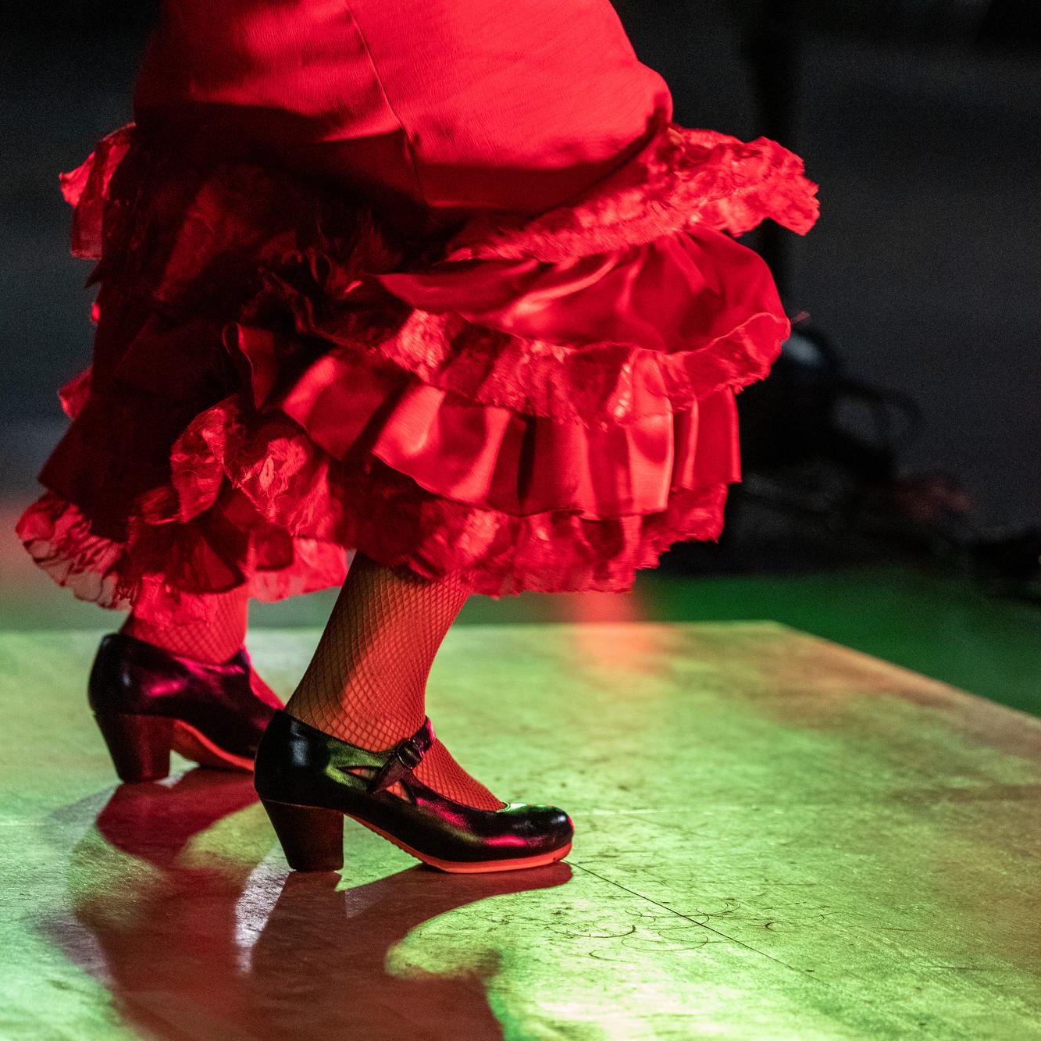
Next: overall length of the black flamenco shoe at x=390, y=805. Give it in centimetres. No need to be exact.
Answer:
24
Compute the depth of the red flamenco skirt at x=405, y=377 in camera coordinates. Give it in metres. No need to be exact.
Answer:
2.00
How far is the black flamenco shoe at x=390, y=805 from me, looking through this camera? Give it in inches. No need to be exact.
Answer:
83
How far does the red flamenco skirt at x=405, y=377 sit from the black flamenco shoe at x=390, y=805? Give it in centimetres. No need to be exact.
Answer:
33
